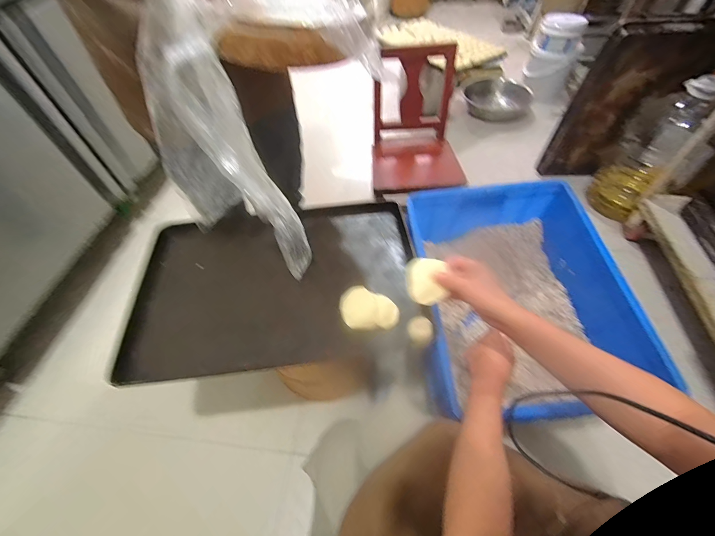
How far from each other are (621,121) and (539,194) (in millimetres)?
785

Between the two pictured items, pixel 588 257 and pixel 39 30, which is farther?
pixel 39 30

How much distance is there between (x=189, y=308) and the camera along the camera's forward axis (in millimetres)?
676

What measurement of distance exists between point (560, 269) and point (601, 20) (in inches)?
66.50

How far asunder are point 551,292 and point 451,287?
48.4 cm

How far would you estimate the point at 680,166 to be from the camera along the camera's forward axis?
42.93 inches

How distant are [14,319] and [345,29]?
1.243m

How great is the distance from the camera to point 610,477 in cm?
77.4

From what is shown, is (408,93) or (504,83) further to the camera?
(504,83)

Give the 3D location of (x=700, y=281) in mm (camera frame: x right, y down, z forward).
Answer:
(984, 40, 926)

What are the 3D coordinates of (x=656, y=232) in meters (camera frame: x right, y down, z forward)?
(1.009, -0.121, 1.086)

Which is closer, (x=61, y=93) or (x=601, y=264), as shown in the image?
(x=601, y=264)

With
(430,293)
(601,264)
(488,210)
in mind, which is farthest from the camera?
(488,210)

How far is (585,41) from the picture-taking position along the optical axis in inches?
67.53

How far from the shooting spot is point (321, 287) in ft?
2.492

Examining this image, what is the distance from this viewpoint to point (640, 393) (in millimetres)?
374

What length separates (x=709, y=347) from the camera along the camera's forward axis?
0.928 m

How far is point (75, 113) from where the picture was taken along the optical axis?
1.053 meters

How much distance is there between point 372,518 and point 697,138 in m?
1.390

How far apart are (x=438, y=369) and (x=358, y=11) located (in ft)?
1.949

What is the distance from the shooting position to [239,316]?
679 millimetres

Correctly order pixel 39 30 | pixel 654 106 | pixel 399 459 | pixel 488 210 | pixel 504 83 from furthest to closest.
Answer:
pixel 504 83 > pixel 654 106 > pixel 39 30 > pixel 488 210 > pixel 399 459

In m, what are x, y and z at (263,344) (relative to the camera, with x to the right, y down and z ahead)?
(-0.193, 0.159, 0.665)
